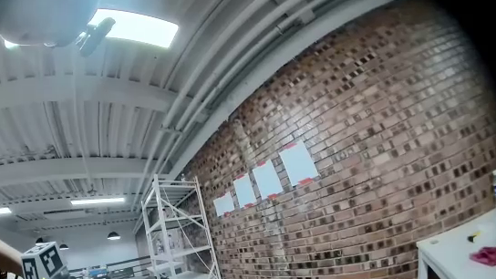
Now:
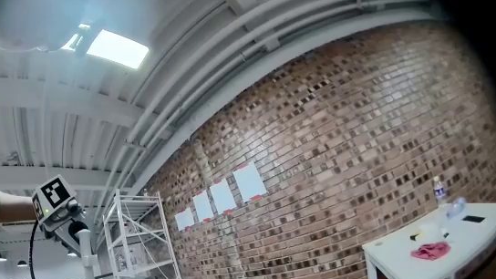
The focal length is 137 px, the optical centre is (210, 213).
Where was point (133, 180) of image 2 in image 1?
[170, 166]
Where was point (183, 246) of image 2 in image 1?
[222, 232]
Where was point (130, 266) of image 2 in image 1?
[168, 250]
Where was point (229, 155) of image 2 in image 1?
[274, 134]
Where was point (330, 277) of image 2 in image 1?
[380, 276]
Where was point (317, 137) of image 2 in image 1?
[371, 115]
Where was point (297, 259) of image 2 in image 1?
[348, 253]
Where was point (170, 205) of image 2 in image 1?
[208, 190]
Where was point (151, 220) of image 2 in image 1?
[189, 205]
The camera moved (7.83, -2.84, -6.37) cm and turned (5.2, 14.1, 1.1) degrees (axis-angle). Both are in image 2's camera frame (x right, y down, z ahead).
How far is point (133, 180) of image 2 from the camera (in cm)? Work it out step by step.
Match in image 1: (170, 166)
Lens distortion: too large to triangulate
Estimated depth ≈ 265.2 cm
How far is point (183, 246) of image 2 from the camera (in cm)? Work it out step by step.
Match in image 1: (222, 232)
Lens distortion: small
With the camera's turn undone = (222, 232) rotated by (-5.2, -14.1, -1.1) degrees = (188, 245)
Shift in x = 188 - 183 = 5 px, too small to triangulate
Estimated depth ≈ 166.7 cm
